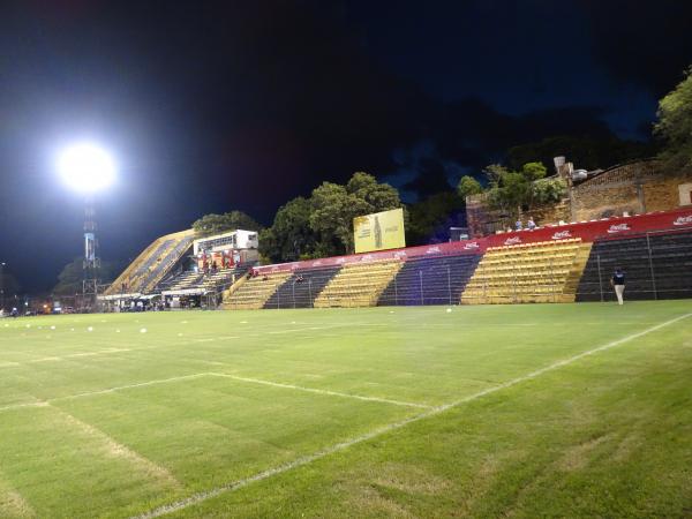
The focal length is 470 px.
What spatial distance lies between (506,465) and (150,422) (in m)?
3.60

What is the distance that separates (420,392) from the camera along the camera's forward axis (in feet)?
18.4

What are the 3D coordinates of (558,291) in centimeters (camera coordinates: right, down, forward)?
(1009, 150, 2233)

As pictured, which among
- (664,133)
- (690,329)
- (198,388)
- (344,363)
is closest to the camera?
(198,388)

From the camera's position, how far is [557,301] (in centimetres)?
2198

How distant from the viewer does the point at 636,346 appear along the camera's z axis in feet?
26.0

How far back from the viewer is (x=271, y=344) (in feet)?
38.2

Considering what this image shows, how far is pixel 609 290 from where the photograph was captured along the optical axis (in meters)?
20.8

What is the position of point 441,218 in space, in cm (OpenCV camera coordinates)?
(990, -426, 4903)

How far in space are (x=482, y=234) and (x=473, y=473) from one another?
37455 mm

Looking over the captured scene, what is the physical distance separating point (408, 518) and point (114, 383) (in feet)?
20.2

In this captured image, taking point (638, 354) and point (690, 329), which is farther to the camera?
point (690, 329)

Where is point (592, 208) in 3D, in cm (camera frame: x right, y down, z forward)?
(1695, -353, 3244)

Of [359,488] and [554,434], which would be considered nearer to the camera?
[359,488]

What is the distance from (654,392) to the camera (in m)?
4.91

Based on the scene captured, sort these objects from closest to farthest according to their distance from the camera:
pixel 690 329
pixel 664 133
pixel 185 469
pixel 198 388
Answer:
pixel 185 469 < pixel 198 388 < pixel 690 329 < pixel 664 133

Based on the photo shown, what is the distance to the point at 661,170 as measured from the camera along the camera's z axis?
28969 mm

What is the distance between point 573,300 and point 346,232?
2831cm

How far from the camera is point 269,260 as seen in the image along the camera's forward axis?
5944cm

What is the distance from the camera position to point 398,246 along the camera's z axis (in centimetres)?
3650

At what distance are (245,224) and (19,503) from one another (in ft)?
225

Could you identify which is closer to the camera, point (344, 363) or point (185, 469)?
point (185, 469)

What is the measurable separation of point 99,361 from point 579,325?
11.2 metres
